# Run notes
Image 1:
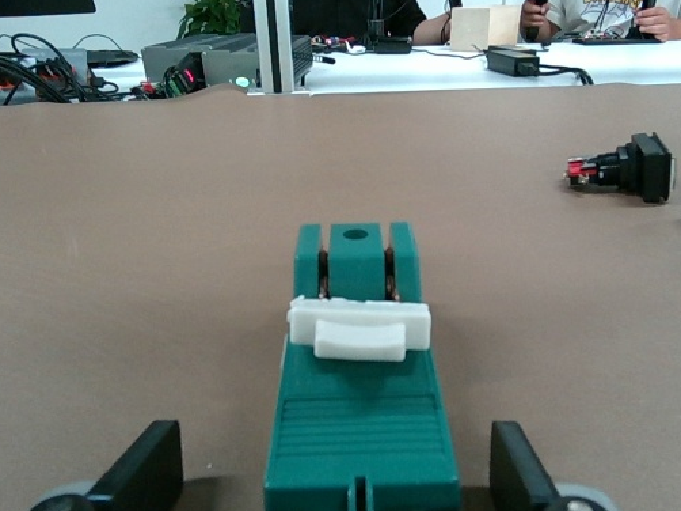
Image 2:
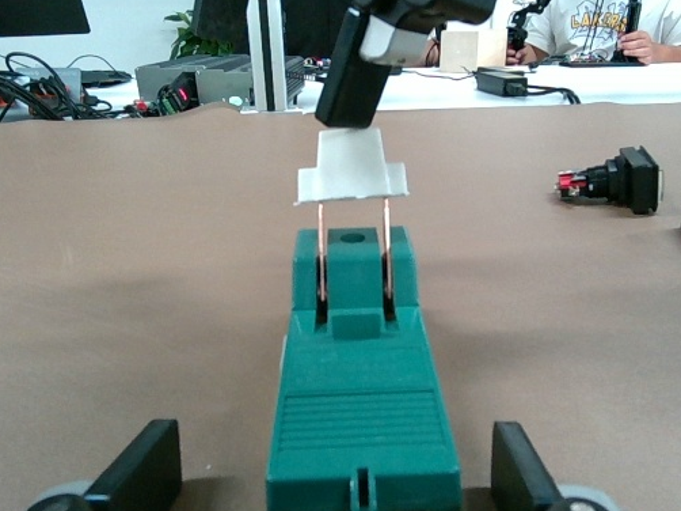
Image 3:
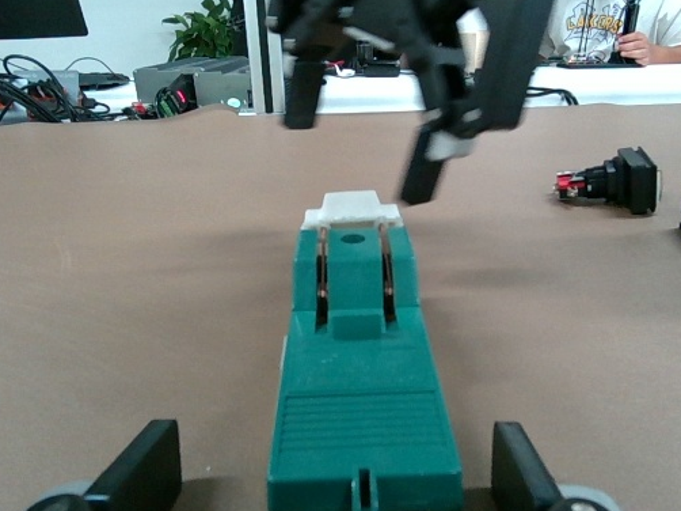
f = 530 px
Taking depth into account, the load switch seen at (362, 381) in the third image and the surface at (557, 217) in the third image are 243 mm apart.
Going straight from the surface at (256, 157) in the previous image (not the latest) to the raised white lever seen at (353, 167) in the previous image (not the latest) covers 310 mm.
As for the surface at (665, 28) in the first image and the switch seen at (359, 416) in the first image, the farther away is the surface at (665, 28) in the first image.
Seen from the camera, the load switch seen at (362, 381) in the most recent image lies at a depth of 143 mm.
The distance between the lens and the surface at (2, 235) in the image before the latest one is 335 mm.
